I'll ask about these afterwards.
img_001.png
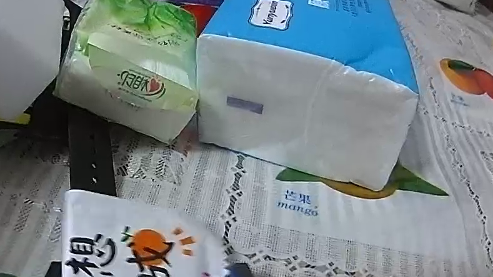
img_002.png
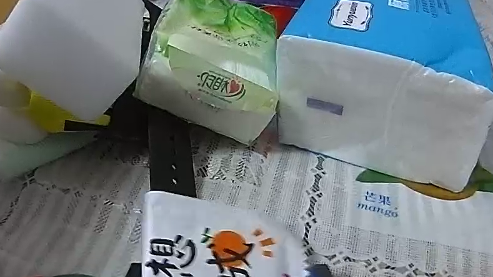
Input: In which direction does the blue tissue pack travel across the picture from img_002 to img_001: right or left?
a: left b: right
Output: a
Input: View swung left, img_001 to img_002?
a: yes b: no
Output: a
